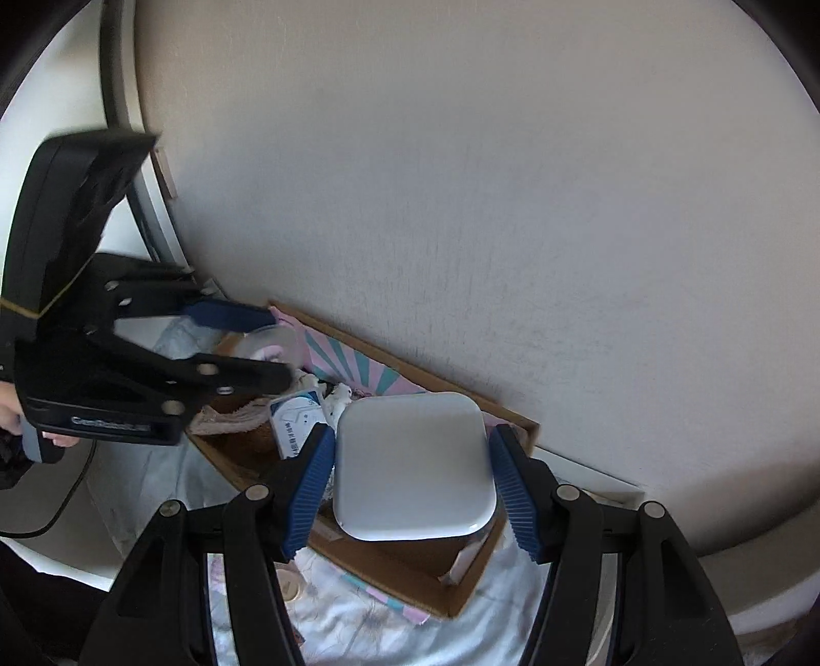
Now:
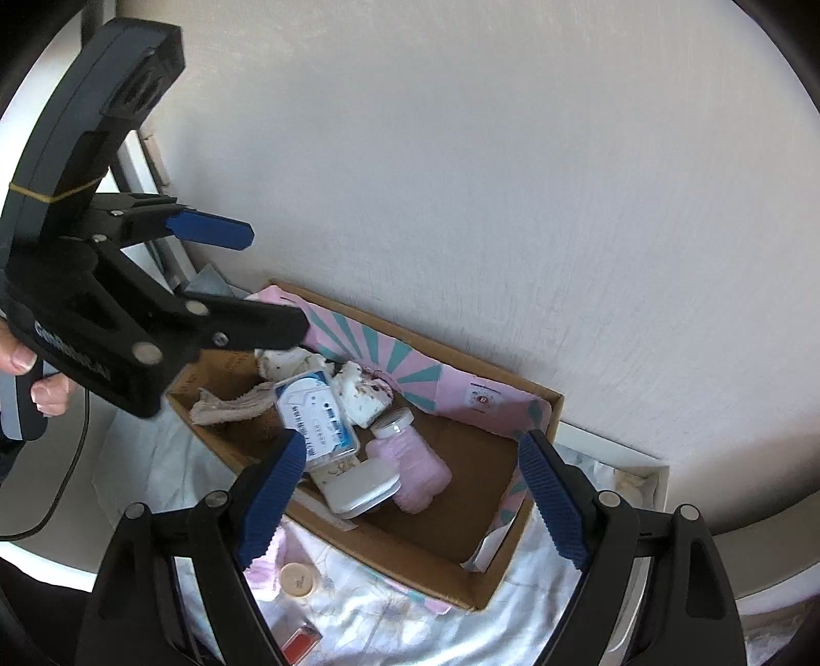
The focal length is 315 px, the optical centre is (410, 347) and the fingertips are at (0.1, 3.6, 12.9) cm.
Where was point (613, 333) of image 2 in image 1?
[586, 370]
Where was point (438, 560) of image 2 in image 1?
[417, 573]
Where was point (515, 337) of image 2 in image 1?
[496, 370]
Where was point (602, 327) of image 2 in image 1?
[579, 363]
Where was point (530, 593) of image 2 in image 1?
[505, 608]
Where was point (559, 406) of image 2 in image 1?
[536, 433]
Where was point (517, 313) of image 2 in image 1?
[499, 348]
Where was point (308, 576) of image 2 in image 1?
[294, 582]
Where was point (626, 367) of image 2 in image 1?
[602, 399]
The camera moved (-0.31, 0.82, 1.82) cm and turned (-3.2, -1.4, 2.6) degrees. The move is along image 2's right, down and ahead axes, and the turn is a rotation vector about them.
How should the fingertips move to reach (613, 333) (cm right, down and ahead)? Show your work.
Match in image 1: (586, 370)
Lens distortion: too large to triangulate
Depth: about 17.7 cm
Right of the camera: about 13.5 cm
Down from the camera: about -0.9 cm
Offset = (right, down, depth) - fingertips = (13.5, -0.9, 17.7) - (0.1, 3.6, 12.9) = (13.4, -4.5, 4.8) cm
Would the fingertips close on that exact spot? no
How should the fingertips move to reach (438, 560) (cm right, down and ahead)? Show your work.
Match in image 1: (417, 573)
Lens distortion: too large to triangulate
Depth: about 20.5 cm
Right of the camera: about 2.2 cm
Down from the camera: about 16.7 cm
Offset = (right, down, depth) - fingertips = (2.2, 16.7, 20.5) - (0.1, 3.6, 12.9) = (2.1, 13.1, 7.6) cm
Would the fingertips close on that exact spot? no
